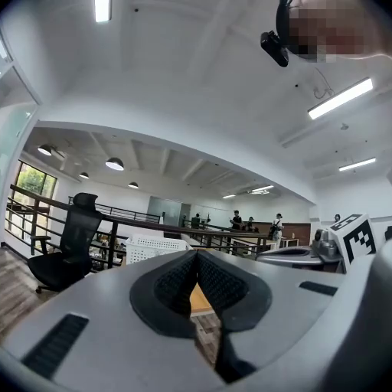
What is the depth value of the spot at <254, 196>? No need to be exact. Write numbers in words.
Twenty feet.

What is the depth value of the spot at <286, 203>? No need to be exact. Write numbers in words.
Fifteen feet.

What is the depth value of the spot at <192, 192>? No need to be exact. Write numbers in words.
Twenty-three feet.

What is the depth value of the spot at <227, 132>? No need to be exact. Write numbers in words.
Six feet.

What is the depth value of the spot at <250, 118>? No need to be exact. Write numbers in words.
Eight feet.

